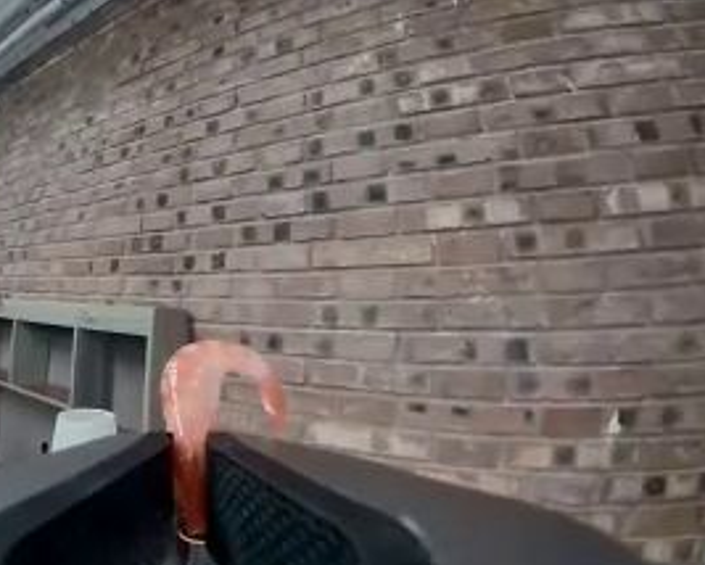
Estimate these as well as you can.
The distance between the lens and the spot at pixel (62, 33) is 1184 mm.
Of the pair the spot at pixel (236, 125) and the spot at pixel (423, 270), the one farther out is the spot at pixel (236, 125).
From the lens, the spot at pixel (312, 40) is about 857 mm away.
The spot at pixel (186, 231) appears at a camera distance of 908 mm.
The distance from the camera to the spot at pixel (539, 333) is 707 mm.
Straight-line distance, the spot at pixel (186, 231) to the spot at pixel (539, 333): 768 mm.
The camera sees the spot at pixel (495, 112) at a depth of 749 mm.
